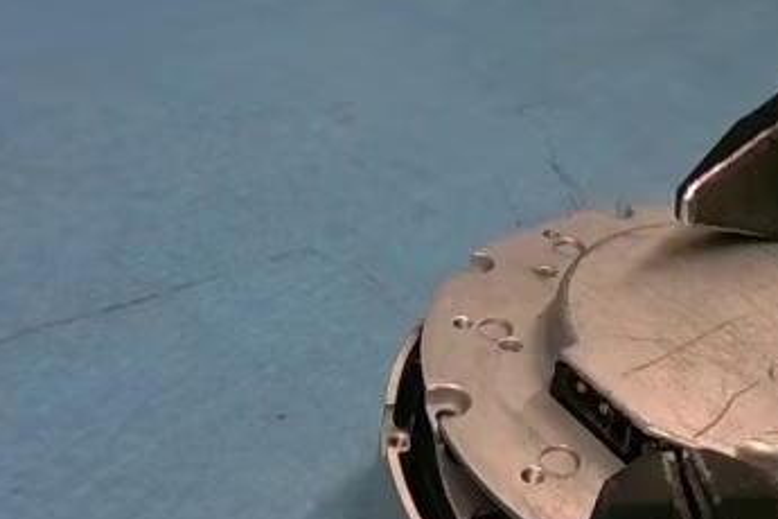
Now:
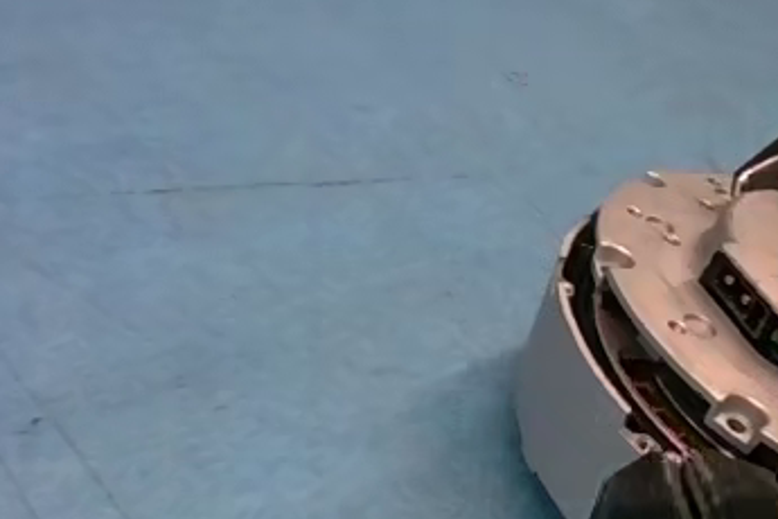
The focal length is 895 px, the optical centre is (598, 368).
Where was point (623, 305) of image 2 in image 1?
[464, 467]
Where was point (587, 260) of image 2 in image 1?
[419, 401]
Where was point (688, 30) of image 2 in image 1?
[514, 8]
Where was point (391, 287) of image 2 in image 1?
[211, 427]
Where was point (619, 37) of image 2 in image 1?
[438, 33]
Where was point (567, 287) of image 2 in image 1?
[400, 443]
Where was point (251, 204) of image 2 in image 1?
[23, 357]
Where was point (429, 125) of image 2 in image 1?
[232, 197]
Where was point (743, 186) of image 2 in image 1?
moved
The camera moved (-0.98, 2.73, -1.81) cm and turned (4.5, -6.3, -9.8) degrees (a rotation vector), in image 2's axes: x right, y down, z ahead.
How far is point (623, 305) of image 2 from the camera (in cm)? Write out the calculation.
In image 1: (464, 467)
Lens distortion: small
Corrected for the turn = (464, 467) rotated by (-4.5, 6.3, 9.8) degrees = (541, 521)
Disparity in y = 521 − 305 = 216 px
Pixels from centre = 521 − 368 = 153 px
Depth = (focal length × move down − pixels from centre × move ahead) ÷ disparity = (895 × 2.73 − 153 × (-1.81)) ÷ 216 = (2443.35 − (-276.93)) ÷ 216 = 2720.28 ÷ 216 = 12.6 cm
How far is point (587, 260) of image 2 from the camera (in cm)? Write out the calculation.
In image 1: (419, 401)
Lens distortion: small
Corrected for the turn = (419, 401) rotated by (-4.5, 6.3, 9.8) degrees = (510, 448)
Disparity in y = 448 − 260 = 188 px
Pixels from centre = 448 − 368 = 80 px
Depth = (focal length × move down − pixels from centre × move ahead) ÷ disparity = (895 × 2.73 − 80 × (-1.81)) ÷ 188 = (2443.35 − (-144.8)) ÷ 188 = 2588.15 ÷ 188 = 13.8 cm
